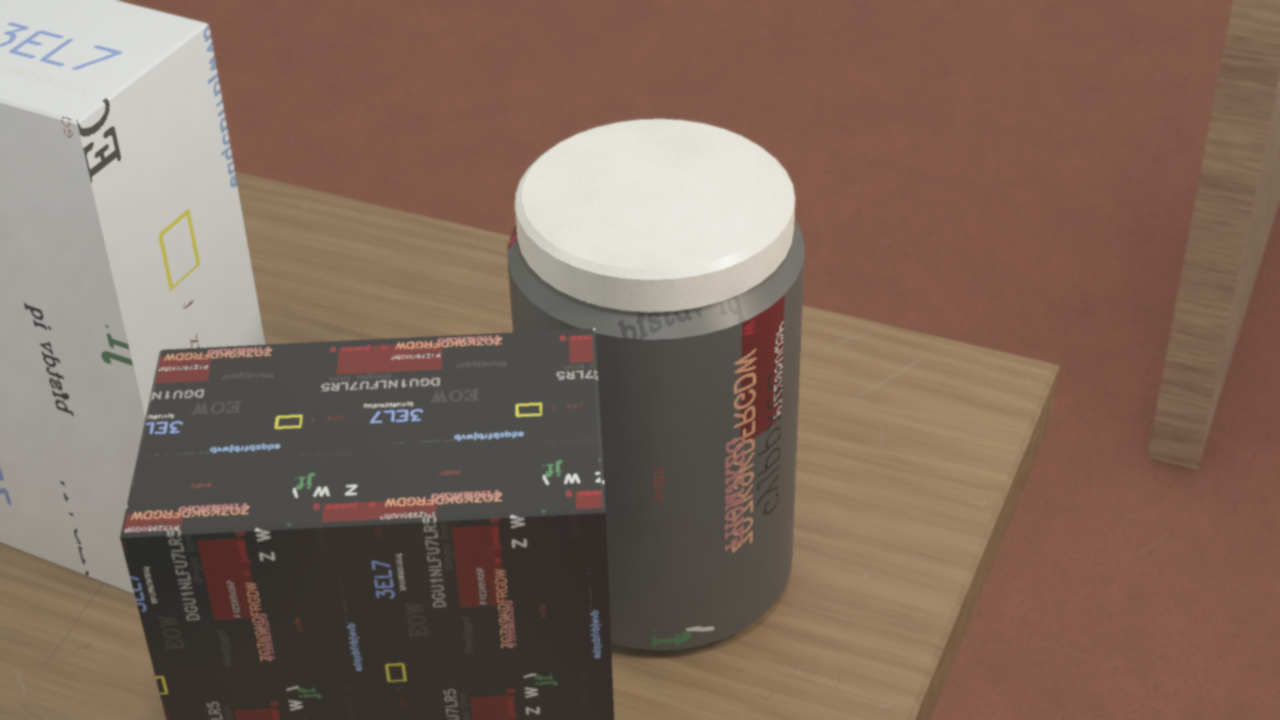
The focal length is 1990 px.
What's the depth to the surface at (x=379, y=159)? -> 78.9 inches from the camera.
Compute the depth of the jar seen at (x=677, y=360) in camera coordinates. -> That's 21.9 inches.
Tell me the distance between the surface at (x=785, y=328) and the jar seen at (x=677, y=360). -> 1.5 inches or so.
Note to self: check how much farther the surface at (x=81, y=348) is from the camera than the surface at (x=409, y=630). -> 5.6 inches behind.
